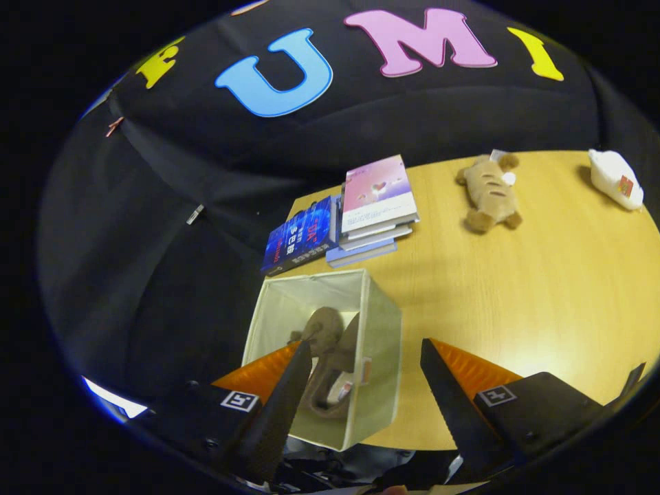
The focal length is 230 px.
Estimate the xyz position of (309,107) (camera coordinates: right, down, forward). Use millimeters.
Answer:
(-84, -473, 546)

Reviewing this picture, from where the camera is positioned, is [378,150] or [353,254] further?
[378,150]

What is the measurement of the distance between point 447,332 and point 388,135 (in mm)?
624

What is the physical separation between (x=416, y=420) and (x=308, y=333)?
10.71 inches

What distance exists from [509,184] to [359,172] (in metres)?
0.390

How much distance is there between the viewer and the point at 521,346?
22.2cm

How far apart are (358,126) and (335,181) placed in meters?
0.275

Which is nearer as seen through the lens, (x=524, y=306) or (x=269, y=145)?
(x=524, y=306)

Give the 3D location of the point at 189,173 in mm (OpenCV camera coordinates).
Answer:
(-630, -367, 796)

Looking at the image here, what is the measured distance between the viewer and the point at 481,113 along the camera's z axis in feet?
1.377

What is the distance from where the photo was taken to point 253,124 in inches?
24.55

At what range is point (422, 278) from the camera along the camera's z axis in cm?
41.1

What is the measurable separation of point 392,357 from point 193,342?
2.709 feet

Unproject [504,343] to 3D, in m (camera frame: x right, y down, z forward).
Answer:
(0.269, 0.175, 0.245)

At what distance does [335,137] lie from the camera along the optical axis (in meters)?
0.639

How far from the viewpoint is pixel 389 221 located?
0.423 meters

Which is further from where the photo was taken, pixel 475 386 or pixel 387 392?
pixel 387 392

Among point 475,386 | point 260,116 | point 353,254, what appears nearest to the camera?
point 475,386

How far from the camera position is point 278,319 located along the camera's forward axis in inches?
14.93

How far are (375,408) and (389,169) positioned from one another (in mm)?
568

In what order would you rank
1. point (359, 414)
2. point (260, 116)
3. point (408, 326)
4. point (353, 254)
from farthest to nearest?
1. point (260, 116)
2. point (353, 254)
3. point (408, 326)
4. point (359, 414)

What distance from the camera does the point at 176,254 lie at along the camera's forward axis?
2.585 ft

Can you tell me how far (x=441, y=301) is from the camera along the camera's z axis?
0.361 metres
